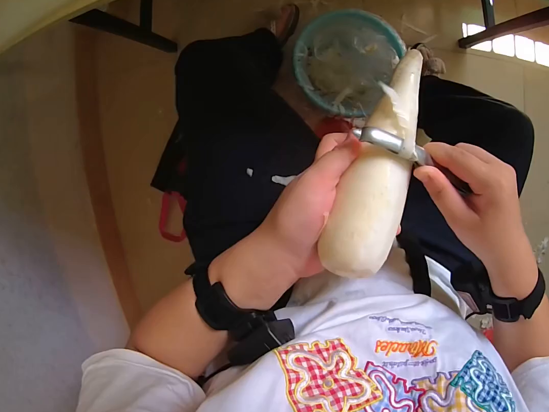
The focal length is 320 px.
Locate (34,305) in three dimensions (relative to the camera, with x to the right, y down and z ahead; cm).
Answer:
(-68.8, 26.5, 66.7)

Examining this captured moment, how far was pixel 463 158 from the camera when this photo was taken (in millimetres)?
216

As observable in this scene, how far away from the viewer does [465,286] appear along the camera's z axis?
288 millimetres

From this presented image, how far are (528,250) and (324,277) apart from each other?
0.207 metres

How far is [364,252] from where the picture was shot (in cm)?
21.3

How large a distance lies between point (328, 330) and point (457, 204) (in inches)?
5.88

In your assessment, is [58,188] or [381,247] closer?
[381,247]

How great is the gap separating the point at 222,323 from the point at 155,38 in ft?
2.566

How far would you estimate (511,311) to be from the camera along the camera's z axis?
23.4 cm

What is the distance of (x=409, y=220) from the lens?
1.338 feet

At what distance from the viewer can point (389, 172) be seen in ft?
0.739

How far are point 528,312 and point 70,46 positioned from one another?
3.934ft

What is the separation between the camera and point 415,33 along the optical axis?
810mm

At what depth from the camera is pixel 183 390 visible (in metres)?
0.227

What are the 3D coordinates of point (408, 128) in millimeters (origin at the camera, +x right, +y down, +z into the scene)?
(104, -62, 224)

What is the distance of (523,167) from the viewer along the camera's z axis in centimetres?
42.5

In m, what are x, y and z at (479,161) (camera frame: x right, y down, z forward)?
(0.162, -0.039, 0.210)

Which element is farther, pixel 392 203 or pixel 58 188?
pixel 58 188

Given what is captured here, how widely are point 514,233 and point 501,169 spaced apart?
0.184 feet

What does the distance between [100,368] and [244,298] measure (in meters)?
0.150
